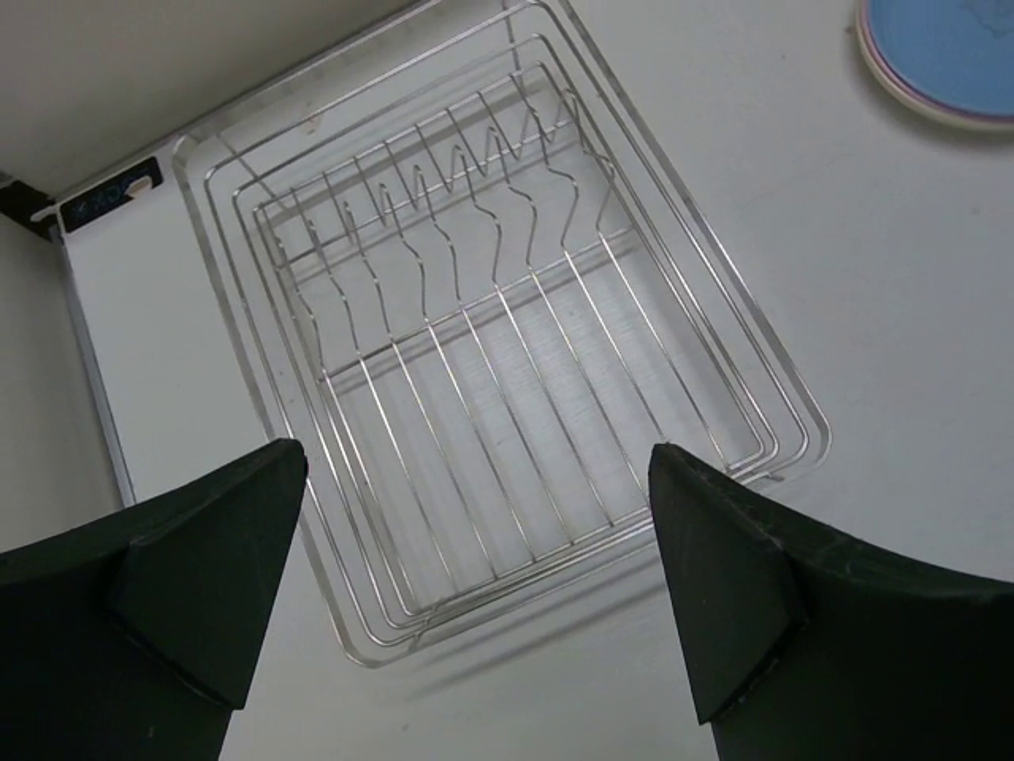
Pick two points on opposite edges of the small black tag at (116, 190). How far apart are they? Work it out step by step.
Physical size ≈ 10.9 cm
Edges: (62, 220), (158, 169)
Apparent size = √((158 - 62)² + (220 - 169)²) = 109 px
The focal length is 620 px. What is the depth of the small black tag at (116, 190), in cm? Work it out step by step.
Distance from the camera = focal length · physical size / apparent size = 620 · 10.9 / 109 = 62.0 cm
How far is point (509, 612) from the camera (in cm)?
45.6
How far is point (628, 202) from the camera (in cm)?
50.3
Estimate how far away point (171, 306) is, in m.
0.556
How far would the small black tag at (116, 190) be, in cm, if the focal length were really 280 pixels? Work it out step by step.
Distance from the camera = focal length · physical size / apparent size = 280 · 10.9 / 109 = 28.0 cm
